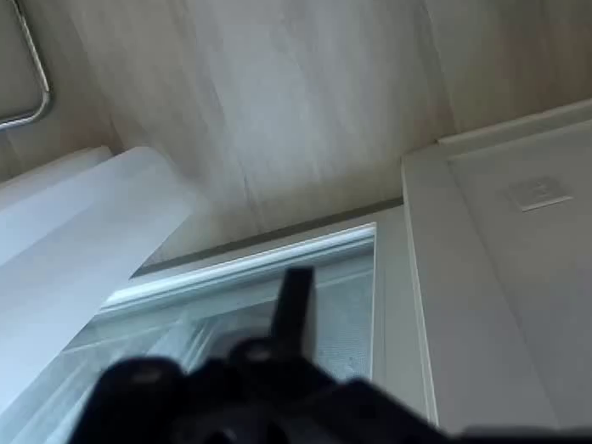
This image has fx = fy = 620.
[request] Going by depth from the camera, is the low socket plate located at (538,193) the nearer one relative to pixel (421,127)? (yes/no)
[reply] Yes
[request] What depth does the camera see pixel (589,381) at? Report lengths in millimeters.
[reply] 436 millimeters
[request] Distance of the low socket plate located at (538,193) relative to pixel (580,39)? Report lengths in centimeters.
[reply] 51.4 centimeters
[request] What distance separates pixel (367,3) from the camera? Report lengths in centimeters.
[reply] 119.0 centimeters
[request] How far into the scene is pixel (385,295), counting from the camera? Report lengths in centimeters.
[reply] 85.0 centimeters
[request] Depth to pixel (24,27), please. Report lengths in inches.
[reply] 50.8 inches
